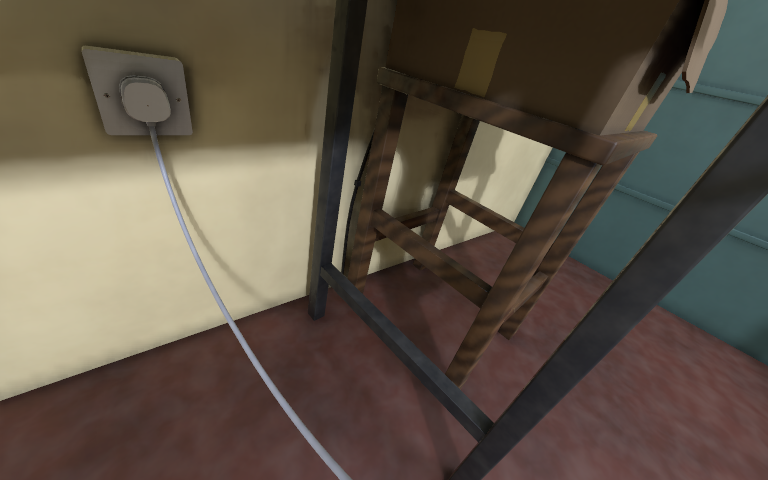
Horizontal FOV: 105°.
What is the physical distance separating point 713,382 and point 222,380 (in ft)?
3.922

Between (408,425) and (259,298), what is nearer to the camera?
(408,425)

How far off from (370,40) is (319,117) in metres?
0.150

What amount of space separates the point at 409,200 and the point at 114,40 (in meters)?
0.601

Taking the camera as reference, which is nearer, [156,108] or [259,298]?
[156,108]

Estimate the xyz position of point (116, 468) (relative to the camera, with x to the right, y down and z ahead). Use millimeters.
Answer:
(-372, 318, 415)

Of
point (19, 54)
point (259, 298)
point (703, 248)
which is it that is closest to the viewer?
point (703, 248)

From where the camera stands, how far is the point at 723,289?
91.6 cm

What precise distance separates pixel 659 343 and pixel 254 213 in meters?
1.149

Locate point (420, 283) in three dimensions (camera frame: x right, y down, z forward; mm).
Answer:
(108, 128, 878)

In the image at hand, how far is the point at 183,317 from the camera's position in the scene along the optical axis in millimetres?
565

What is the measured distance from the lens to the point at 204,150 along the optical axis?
43.3cm

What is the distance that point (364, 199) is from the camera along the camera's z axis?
0.608m

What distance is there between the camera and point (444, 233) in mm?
1007

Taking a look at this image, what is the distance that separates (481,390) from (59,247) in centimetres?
74.2

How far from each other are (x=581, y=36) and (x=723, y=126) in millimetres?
933

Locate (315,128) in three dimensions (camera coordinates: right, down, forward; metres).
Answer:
(-0.119, -0.194, 0.518)

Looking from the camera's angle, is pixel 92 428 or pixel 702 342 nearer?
pixel 92 428

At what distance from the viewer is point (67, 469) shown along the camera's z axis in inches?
15.90

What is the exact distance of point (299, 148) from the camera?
1.708 ft

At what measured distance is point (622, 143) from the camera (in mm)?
309

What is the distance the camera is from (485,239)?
3.879 feet

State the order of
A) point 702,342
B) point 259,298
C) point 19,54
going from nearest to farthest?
1. point 19,54
2. point 259,298
3. point 702,342
